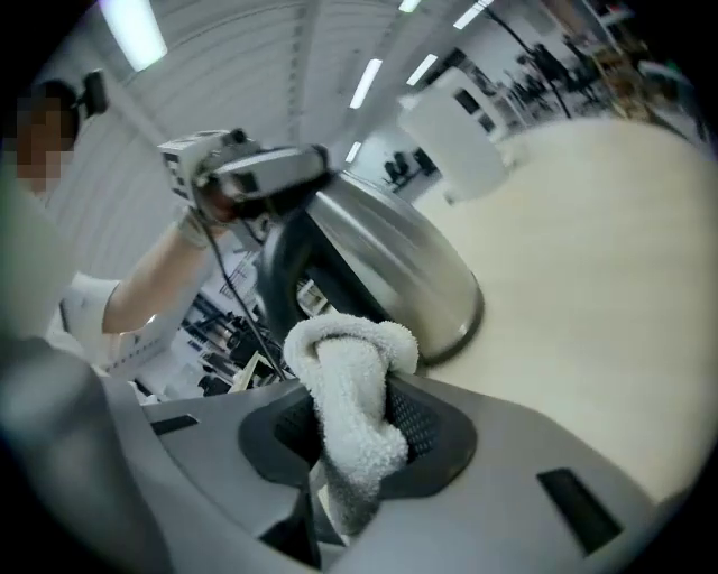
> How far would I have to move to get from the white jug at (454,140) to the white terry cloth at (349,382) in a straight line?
43.8 centimetres
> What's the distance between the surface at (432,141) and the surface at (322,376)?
44.9 centimetres
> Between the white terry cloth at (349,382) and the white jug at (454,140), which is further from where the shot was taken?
the white jug
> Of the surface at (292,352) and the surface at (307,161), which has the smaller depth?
the surface at (292,352)
